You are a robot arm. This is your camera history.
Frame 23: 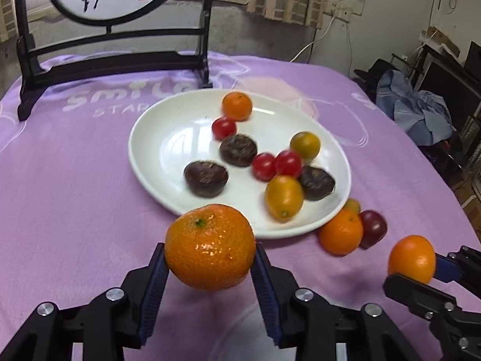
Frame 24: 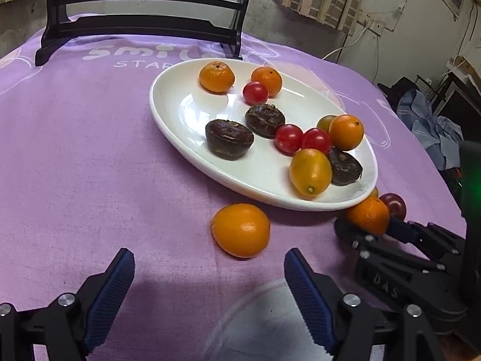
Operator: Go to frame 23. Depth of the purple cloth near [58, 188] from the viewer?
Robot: 225 millimetres
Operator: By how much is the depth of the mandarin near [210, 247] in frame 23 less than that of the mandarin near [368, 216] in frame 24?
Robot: 71 millimetres
